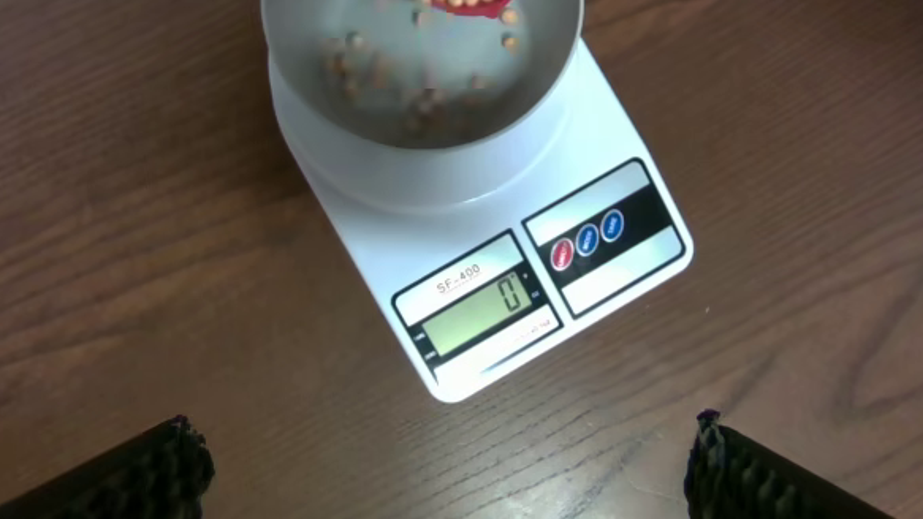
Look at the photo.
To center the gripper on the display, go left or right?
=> Right
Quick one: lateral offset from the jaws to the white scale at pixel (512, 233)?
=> Right by 1.2 in
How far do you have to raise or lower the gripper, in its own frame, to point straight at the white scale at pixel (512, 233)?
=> Down by 0.8 in
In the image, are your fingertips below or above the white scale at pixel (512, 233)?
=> Below
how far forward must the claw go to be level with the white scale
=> 6.4 in
